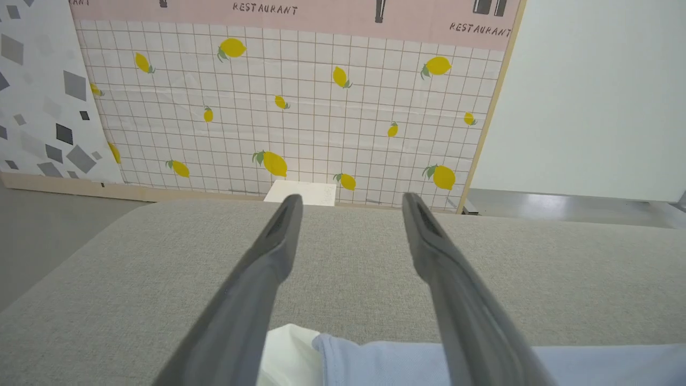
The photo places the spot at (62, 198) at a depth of 100.7cm.
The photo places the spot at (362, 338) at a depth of 22.3cm.
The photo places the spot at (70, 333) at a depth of 21.1cm.
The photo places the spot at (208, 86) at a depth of 79.6cm.
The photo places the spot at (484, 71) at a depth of 76.0cm.
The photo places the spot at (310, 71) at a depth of 77.2cm.
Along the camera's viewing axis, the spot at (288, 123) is 84.7cm out.
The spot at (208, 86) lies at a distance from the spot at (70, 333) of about 74.6cm.
